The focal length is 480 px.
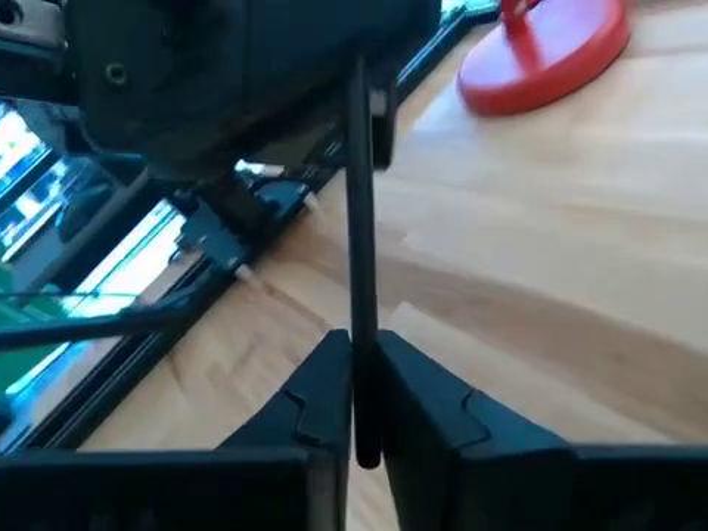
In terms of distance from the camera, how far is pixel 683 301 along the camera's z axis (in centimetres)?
24.3

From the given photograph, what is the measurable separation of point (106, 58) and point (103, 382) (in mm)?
464

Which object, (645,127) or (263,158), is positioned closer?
(263,158)

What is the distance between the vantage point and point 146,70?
0.115 metres

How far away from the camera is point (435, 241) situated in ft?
1.233

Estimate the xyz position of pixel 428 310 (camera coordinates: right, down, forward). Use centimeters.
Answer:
(5.0, 3.1, 33.2)

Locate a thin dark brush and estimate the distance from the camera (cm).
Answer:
(357,221), 9.9 cm

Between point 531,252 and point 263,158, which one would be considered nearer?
point 263,158

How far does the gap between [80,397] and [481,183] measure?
46.0 cm

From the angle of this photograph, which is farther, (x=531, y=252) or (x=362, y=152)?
(x=531, y=252)

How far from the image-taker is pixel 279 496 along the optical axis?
34 mm

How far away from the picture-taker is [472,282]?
327 millimetres

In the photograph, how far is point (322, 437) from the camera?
60 millimetres

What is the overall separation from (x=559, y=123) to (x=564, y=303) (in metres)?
0.179

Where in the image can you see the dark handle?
(357, 375)

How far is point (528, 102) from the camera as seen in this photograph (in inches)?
16.38

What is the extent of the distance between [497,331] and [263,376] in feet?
0.620

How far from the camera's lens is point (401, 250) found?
0.392 metres

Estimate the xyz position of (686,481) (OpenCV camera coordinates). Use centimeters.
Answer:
(2.4, 1.6, 3.6)
